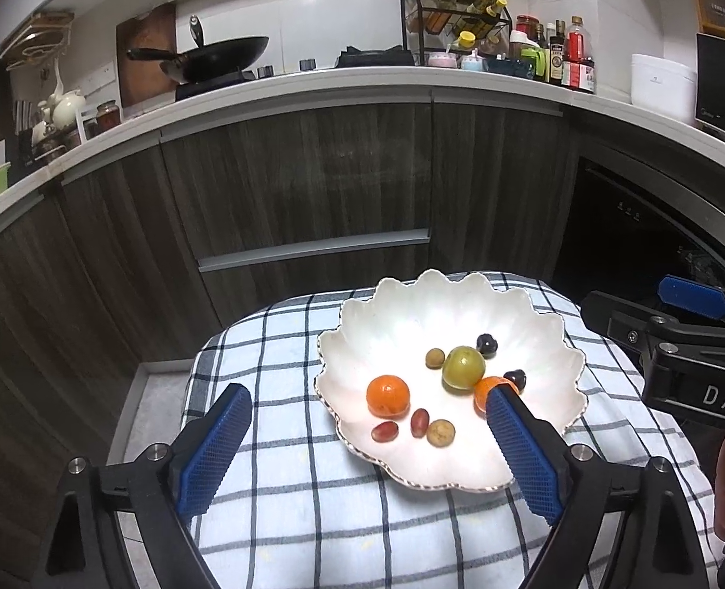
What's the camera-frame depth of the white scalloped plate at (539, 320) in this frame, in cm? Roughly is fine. 34 centimetres
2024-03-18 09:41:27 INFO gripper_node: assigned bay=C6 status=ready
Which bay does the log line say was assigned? The assigned bay is C6.
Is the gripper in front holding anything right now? No, its blue-padded jaws are open with nothing held between them.
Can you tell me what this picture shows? A kitchen with dark wood-grain cabinets and a cluttered counter, where an open gripper faces a white scalloped dish of small round fruits and nuts on a checked cloth, with part of another gripper at the right.
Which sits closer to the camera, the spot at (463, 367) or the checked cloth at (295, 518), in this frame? the checked cloth
